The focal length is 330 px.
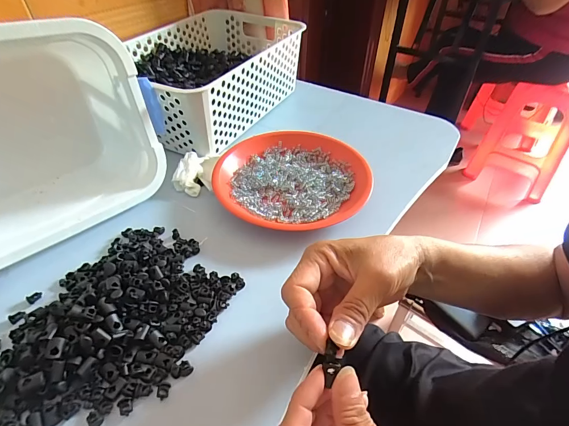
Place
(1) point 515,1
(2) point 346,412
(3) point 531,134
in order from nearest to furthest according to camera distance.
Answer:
(2) point 346,412 < (1) point 515,1 < (3) point 531,134

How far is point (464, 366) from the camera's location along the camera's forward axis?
43.0 centimetres

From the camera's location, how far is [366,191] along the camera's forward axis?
392 millimetres

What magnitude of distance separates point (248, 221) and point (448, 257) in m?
0.198

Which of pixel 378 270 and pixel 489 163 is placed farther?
pixel 489 163

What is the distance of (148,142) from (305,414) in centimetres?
33.6

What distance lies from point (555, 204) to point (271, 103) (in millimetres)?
2016

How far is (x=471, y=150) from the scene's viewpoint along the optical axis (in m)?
1.673

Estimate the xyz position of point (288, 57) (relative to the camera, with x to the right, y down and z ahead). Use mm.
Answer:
(7, -256, 547)

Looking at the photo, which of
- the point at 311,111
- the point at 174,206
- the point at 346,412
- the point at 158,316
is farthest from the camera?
the point at 311,111

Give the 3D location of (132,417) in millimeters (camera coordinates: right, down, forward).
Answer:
(-108, 147, 242)

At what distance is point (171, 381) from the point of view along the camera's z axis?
26.0 cm

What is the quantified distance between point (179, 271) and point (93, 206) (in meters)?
0.132

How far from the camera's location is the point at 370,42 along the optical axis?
4.870 ft

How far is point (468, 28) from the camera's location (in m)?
1.212

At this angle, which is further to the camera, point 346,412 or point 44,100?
point 44,100

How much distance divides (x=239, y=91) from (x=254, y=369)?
1.170 feet

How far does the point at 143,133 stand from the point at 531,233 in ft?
7.210

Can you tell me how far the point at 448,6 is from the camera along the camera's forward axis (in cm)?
157.4

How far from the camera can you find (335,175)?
0.439 m

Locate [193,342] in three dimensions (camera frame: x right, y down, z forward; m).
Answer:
(-0.077, 0.109, 0.283)

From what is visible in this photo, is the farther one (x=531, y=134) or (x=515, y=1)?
(x=531, y=134)

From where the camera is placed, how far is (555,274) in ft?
1.065
